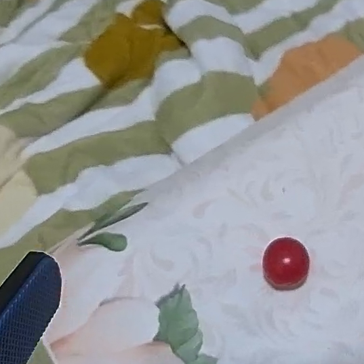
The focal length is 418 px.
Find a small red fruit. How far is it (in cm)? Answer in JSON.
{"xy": [287, 261], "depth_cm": 25.6}
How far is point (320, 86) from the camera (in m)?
0.42
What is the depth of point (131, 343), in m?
0.24
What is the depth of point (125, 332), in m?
0.25
